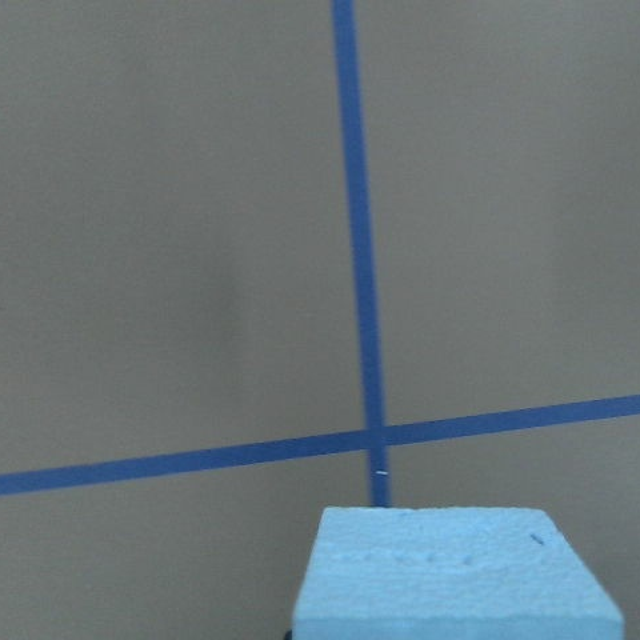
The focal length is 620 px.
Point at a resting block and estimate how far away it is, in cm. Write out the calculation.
Position in the image: (462, 572)
Edge pixels: (307, 573), (591, 573)
Apparent size = 591 - 307 = 284 px
True size ≈ 5.2 cm
Distance = focal length · true size / apparent size = 620 · 5.2 / 284 = 11.4 cm
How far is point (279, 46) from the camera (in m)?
0.270
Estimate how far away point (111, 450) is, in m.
0.282
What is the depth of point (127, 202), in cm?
27.1
